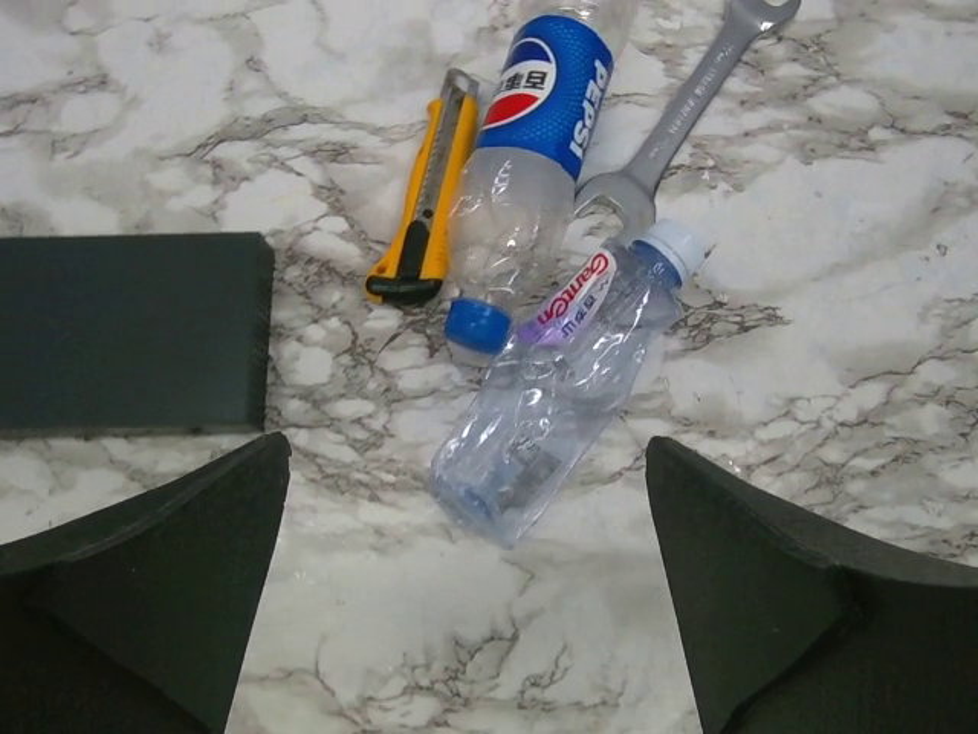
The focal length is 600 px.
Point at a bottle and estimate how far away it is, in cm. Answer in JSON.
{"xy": [561, 375], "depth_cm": 31.1}
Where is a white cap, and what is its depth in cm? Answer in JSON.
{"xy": [667, 236], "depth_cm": 29.0}
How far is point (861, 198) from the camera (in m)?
0.344
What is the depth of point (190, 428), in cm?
28.5
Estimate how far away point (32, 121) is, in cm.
34.5
